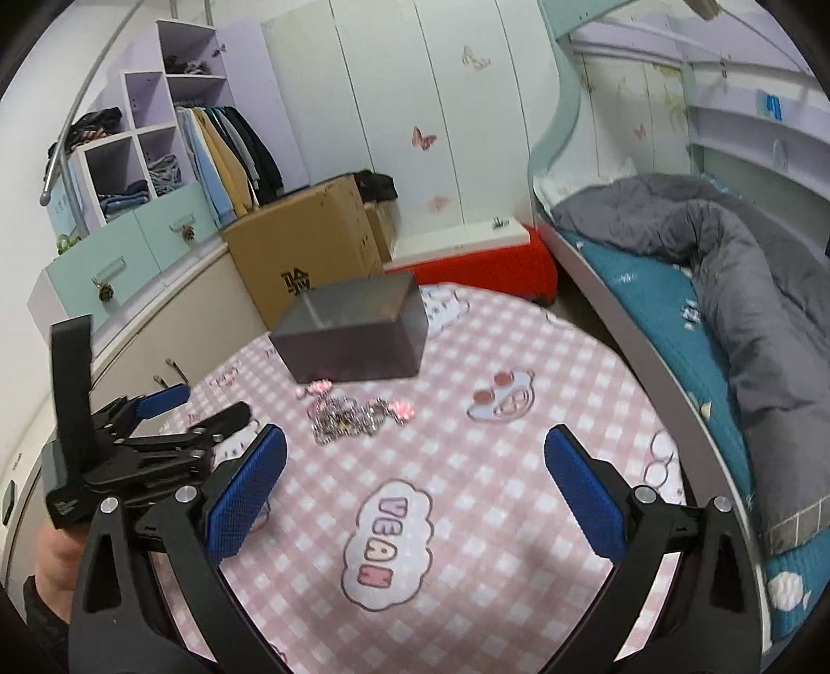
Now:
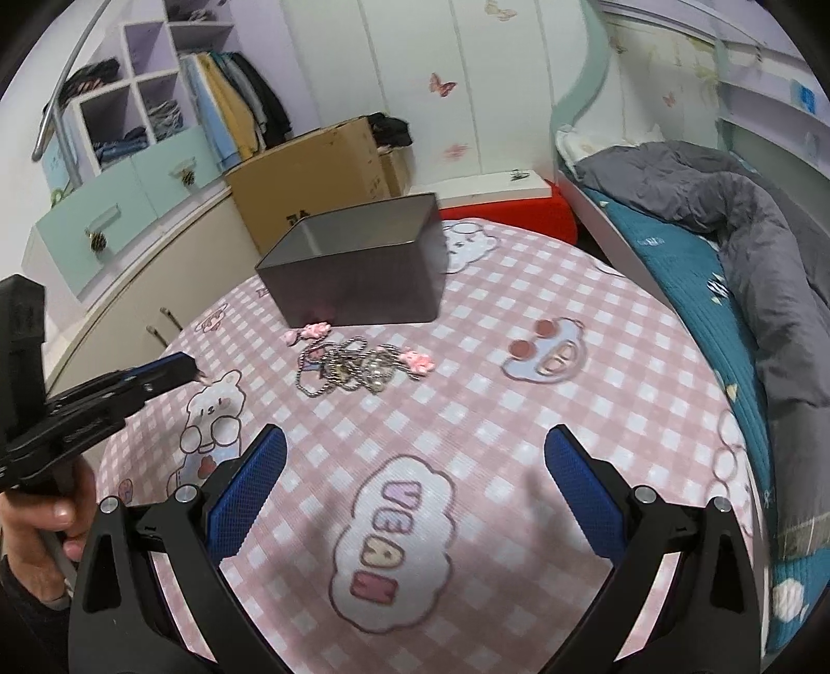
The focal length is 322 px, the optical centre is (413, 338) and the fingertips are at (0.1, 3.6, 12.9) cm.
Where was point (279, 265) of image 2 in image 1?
[289, 334]
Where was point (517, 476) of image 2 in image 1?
[478, 491]
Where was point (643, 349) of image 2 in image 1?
[584, 388]
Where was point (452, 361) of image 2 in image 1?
[429, 408]
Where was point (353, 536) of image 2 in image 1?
[358, 540]
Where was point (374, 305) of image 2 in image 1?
[367, 366]
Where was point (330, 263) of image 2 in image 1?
[331, 335]
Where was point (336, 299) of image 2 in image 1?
[336, 363]
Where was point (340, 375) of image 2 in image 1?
[342, 423]
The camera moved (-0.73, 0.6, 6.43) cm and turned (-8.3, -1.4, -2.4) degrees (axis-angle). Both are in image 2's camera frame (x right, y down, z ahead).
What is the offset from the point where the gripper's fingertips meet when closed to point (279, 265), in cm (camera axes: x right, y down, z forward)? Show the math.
In image 1: (289, 334)
Lens distortion: too large to triangulate
Depth by eye ≈ 23.0 cm
Right of the camera ≈ -10.4 cm
Down from the camera ≈ -5.7 cm
Offset = (right, down, depth) - fingertips = (-10.4, -5.7, 23.0) - (0.1, 3.6, 12.9) = (-10.5, -9.3, 10.1) cm
Is that point where the fingertips would close? no
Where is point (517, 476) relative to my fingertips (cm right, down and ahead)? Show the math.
In image 1: (478, 491)
Lens distortion: too large to triangulate
Depth by eye ≈ 14.6 cm
Right of the camera ≈ 5.3 cm
Down from the camera ≈ 7.0 cm
Offset = (right, down, depth) - fingertips = (5.3, 7.0, 14.6) - (0.1, 3.6, 12.9) = (5.2, 3.4, 1.7) cm
Is that point where the fingertips would close? no
